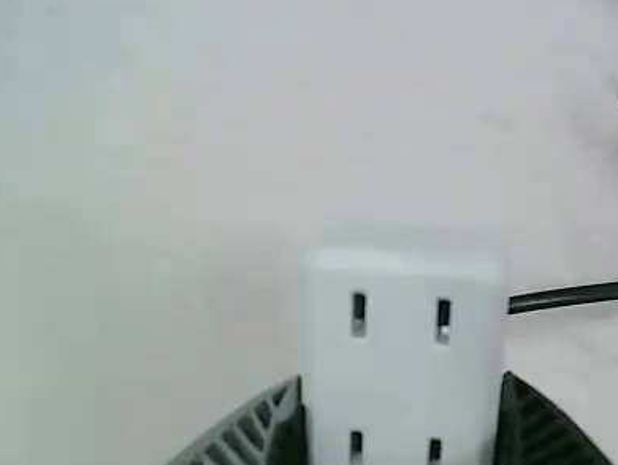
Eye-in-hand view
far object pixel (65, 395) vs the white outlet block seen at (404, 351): pixel (65, 395)
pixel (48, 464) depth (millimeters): 287
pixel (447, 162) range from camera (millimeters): 211
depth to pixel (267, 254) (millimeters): 238
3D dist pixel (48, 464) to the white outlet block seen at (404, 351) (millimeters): 222
